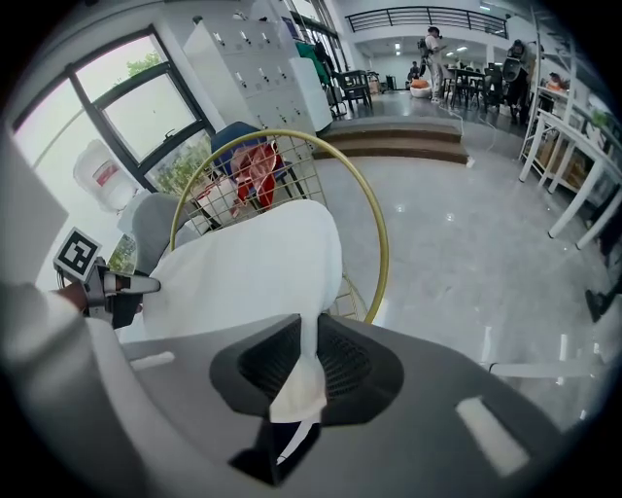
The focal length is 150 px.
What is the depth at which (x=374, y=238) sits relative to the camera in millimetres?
846

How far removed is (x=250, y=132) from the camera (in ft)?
2.921

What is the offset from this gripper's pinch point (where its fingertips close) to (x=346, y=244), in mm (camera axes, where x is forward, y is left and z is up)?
(785, -219, 56)

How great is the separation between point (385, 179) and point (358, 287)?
3.164ft

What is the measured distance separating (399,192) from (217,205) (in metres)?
1.490

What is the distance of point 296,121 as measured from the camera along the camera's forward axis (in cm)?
135.8

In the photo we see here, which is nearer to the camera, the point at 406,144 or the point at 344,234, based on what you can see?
the point at 344,234

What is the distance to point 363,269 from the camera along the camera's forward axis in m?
0.760

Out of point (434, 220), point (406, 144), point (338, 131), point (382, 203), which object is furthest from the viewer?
point (338, 131)

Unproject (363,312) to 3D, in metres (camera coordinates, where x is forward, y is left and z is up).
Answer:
(0.623, -0.239, -0.313)

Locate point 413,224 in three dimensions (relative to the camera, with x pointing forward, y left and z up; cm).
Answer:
(80.4, -63.1, 13.0)

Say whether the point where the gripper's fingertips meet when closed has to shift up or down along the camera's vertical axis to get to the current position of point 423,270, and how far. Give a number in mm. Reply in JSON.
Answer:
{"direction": "down", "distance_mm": 79}

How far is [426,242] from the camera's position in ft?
2.337

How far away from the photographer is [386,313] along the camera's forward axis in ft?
1.968

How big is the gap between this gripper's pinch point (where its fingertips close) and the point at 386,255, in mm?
170

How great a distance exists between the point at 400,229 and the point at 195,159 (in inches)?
81.92

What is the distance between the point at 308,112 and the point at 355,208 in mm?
1480

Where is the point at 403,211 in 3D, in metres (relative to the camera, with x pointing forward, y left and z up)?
(0.884, -0.617, 0.226)

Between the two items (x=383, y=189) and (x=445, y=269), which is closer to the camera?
(x=445, y=269)

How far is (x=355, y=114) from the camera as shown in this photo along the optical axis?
6.155ft

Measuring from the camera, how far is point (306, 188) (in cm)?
140.9

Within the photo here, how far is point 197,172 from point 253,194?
1.788ft

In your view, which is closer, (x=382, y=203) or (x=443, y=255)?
(x=443, y=255)

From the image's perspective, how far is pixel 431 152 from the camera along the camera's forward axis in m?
1.061

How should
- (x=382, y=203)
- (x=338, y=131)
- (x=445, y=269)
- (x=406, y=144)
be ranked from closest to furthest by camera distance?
(x=445, y=269) → (x=382, y=203) → (x=406, y=144) → (x=338, y=131)

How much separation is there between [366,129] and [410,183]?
3.427 ft

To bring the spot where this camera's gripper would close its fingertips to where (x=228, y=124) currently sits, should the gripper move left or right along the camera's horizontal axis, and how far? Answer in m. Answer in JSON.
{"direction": "left", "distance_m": 0.819}
